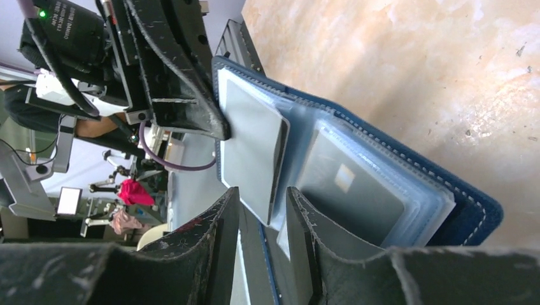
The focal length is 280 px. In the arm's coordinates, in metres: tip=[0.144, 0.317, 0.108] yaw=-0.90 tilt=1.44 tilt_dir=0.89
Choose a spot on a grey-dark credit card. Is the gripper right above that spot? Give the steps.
Grey-dark credit card: pixel (251, 146)
Going straight down, the gripper lands at: (380, 213)
Offset right in the picture ≈ -0.005 m
Offset up in the picture ≈ 0.029 m
Picture right, in the arm's axes = (cos(yaw), sin(yaw)) = (cos(-0.90), sin(-0.90)) = (0.622, -0.783)
Picture up, in the arm's axes = (-sin(yaw), cos(yaw)) = (0.783, 0.622)
Move = offset right × picture right + offset up × picture up = -0.005 × (0.622, -0.783) + 0.029 × (0.783, 0.622) = (0.020, 0.022) m
Target = tip + move = (0.144, 0.317) + (0.020, 0.022) = (0.164, 0.339) m
Distance to move = √(0.020² + 0.022²) = 0.030 m
Lined up (within 0.02 m)? 0.030 ≥ 0.02, so no
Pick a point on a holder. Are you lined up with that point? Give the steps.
Holder: pixel (468, 213)
Going straight down, the gripper lands at: (380, 213)
Offset right in the picture ≈ 0.080 m
Offset up in the picture ≈ -0.024 m
Picture right, in the arm's axes = (cos(yaw), sin(yaw)) = (cos(-0.90), sin(-0.90)) = (0.622, -0.783)
Picture up, in the arm's axes = (-sin(yaw), cos(yaw)) = (0.783, 0.622)
Move = offset right × picture right + offset up × picture up = 0.080 × (0.622, -0.783) + (-0.024) × (0.783, 0.622) = (0.031, -0.078) m
Target = tip + move = (0.144, 0.317) + (0.031, -0.078) = (0.175, 0.239) m
Distance to move = √(0.031² + (-0.078)²) = 0.084 m
Lined up (within 0.02 m)? 0.084 ≥ 0.02, so no
